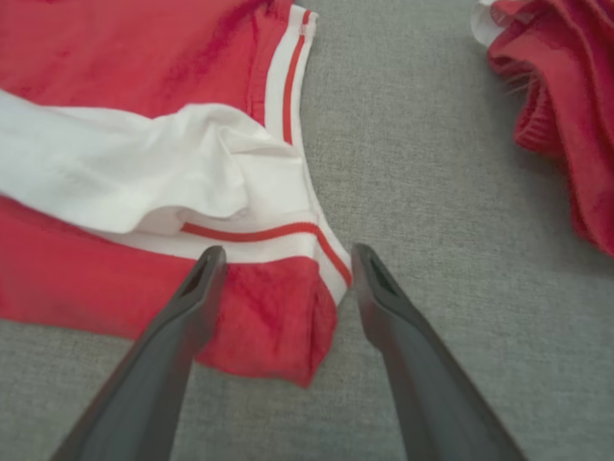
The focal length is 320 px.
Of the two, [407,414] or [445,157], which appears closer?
[407,414]

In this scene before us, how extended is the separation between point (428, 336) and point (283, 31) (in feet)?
0.54

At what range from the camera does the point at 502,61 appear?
0.16 meters

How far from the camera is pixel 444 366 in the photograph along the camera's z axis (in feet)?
0.22

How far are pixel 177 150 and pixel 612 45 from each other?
150 millimetres

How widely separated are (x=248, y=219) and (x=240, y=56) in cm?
10.1

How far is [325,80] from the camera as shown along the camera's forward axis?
162 mm

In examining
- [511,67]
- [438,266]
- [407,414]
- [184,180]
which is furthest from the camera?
[511,67]

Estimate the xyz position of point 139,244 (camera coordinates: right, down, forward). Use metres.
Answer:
(-0.058, 0.005, 0.104)

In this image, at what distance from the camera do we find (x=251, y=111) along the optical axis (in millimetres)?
138

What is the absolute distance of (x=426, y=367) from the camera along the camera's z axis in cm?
6.9

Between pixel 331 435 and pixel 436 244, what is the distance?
0.248 ft

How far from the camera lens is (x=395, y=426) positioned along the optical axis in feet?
0.32

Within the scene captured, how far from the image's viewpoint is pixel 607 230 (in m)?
0.11

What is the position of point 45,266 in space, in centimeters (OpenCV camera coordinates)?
(-8.9, 1.2, 9.9)

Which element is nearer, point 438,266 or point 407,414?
point 407,414

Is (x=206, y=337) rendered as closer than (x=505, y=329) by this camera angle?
Yes

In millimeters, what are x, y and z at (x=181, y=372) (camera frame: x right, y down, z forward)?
(-29, 32, 70)

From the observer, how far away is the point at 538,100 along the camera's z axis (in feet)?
0.41

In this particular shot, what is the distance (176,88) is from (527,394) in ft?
0.59

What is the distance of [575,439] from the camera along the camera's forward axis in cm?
10.2

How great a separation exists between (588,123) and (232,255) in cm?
12.7

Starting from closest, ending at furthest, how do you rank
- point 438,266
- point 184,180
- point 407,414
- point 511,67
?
point 407,414
point 184,180
point 438,266
point 511,67
